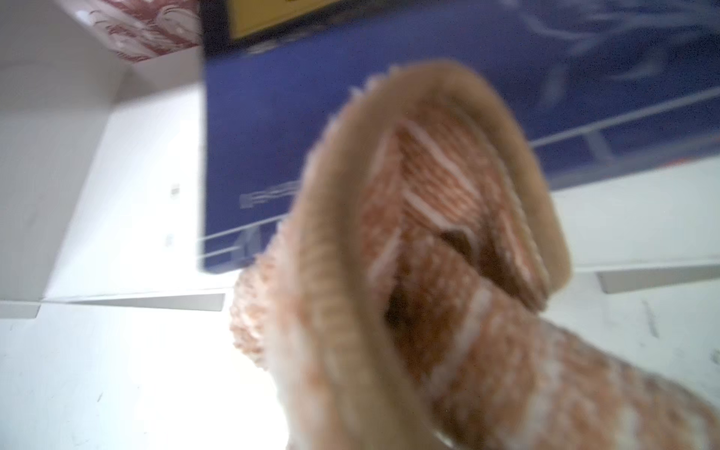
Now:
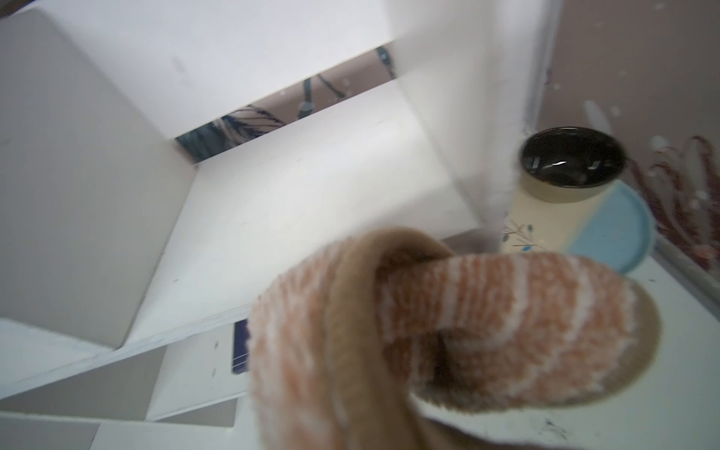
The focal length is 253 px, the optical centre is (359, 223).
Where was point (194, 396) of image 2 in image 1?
[133, 299]
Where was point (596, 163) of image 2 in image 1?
out of view
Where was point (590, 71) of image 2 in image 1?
out of view
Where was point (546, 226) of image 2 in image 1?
out of view
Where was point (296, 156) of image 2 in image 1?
out of view
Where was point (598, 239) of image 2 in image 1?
out of view
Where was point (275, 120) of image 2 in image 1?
out of view
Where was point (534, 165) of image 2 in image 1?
out of view
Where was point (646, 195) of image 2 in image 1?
out of view
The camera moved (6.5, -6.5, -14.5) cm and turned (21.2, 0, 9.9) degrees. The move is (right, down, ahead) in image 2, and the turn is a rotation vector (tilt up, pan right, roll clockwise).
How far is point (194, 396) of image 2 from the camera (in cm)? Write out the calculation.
Match in image 1: (133, 299)
Lens distortion: small, but non-square pixels can throw off triangulation
Depth ≈ 23.4 cm
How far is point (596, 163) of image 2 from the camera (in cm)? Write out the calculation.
Match in image 1: out of view, so can't triangulate
Depth ≈ 34.0 cm
